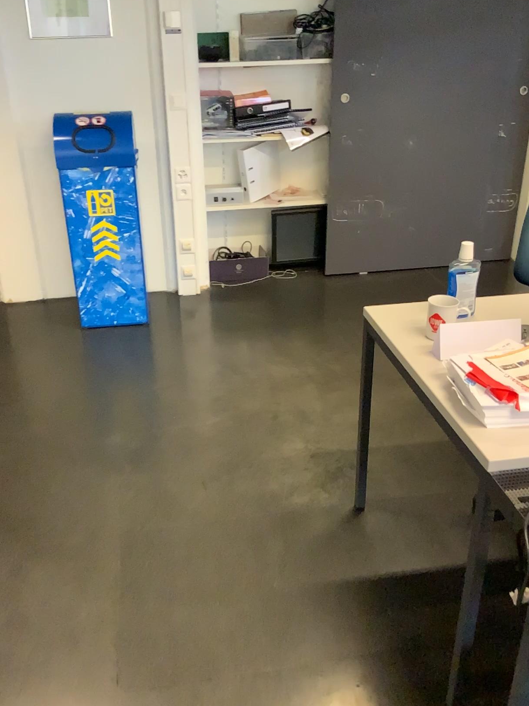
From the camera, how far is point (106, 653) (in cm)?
186

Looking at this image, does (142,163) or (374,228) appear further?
(374,228)

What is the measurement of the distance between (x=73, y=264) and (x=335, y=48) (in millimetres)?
1853

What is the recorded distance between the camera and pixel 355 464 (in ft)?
7.49

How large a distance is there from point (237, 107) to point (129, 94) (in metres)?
0.65

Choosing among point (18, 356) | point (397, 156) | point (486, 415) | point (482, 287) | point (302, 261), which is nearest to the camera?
point (486, 415)

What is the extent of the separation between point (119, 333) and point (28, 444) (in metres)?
1.08

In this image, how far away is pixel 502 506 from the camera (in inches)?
54.2

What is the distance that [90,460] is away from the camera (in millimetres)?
2637

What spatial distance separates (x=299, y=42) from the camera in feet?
12.9

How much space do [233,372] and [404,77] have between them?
202 cm

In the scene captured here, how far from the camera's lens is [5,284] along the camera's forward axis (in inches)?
158

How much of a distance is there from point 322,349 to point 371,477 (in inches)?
41.4

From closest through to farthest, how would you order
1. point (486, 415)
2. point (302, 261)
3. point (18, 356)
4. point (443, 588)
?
point (486, 415), point (443, 588), point (18, 356), point (302, 261)

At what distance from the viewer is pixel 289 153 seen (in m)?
4.32

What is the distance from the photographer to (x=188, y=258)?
420 cm

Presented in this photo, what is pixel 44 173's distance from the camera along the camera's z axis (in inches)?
149

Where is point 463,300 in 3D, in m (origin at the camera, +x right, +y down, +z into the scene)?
(0.54, -0.14, 1.89)

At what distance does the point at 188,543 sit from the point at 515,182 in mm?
3243

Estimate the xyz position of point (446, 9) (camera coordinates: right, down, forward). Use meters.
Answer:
(1.00, -1.89, 3.81)

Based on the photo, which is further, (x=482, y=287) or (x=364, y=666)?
(x=482, y=287)

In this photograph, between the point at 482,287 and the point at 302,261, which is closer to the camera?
the point at 482,287

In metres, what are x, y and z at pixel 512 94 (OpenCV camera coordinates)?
(1.46, -1.53, 4.11)
